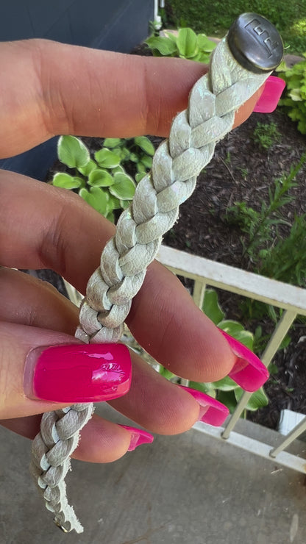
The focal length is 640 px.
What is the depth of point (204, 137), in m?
0.150
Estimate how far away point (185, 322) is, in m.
0.202
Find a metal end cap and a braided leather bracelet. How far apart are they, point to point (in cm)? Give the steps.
Metal end cap: at (255, 43), depth ≈ 14.6 cm
Braided leather bracelet: at (152, 223), depth ≈ 15.5 cm
Difference in the image plane ≈ 4.6 cm
Depth difference = 15.5 - 14.6 = 0.9 cm
Total distance = √(difference in the image plane² + depth difference²) = √(4.6² + 0.9²) = 4.7 cm
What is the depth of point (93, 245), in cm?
21.0
